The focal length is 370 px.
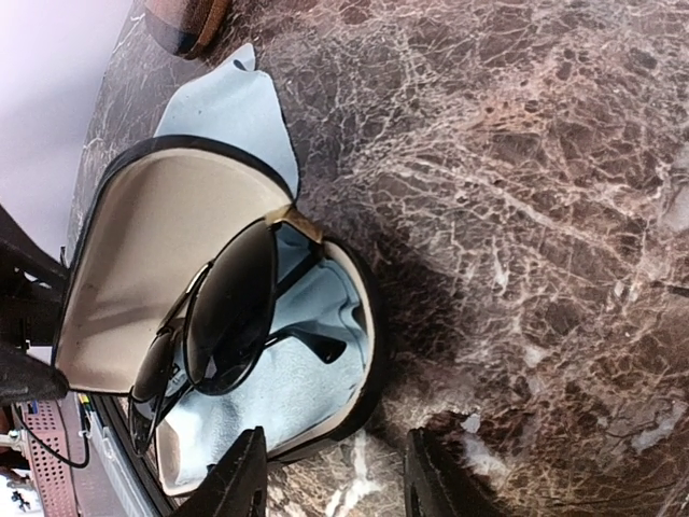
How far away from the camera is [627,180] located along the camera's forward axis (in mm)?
66

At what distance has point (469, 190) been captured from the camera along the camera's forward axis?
0.093 m

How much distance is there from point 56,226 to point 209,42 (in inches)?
21.34

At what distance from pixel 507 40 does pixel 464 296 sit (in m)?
0.075

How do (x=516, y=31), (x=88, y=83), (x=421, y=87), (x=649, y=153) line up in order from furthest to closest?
(x=88, y=83) → (x=421, y=87) → (x=516, y=31) → (x=649, y=153)

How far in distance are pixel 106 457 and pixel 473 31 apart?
451mm

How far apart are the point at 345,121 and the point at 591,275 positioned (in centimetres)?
9.2

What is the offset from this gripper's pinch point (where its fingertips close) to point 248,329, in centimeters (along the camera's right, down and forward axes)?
(-2.3, -3.3, 0.2)

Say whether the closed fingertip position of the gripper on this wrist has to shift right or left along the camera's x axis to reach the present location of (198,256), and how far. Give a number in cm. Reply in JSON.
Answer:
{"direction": "left", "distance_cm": 4.5}

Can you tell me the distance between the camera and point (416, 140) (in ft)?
0.343

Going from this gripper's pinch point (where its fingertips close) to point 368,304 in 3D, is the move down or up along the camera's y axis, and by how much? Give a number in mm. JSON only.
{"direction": "up", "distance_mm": 40}

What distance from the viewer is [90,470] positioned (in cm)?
37.5

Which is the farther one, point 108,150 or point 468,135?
point 108,150

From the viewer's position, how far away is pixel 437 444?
80 millimetres

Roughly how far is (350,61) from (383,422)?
0.409ft

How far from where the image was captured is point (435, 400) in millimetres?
94

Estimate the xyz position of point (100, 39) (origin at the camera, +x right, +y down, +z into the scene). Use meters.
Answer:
(-0.396, -0.373, 0.462)

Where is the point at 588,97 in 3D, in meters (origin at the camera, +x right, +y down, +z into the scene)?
(0.064, -0.041, 0.071)

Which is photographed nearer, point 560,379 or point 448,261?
point 560,379

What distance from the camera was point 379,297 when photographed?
0.104 metres

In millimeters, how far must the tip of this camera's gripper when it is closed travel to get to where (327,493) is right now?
40

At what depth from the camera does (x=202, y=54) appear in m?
0.210

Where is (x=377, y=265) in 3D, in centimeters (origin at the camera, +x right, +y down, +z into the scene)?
(1.3, 0.2, 11.1)

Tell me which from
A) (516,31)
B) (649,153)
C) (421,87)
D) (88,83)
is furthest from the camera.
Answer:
(88,83)

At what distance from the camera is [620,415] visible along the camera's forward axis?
6.2 cm

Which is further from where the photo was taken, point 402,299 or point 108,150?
point 108,150

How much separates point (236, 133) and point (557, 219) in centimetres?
14.4
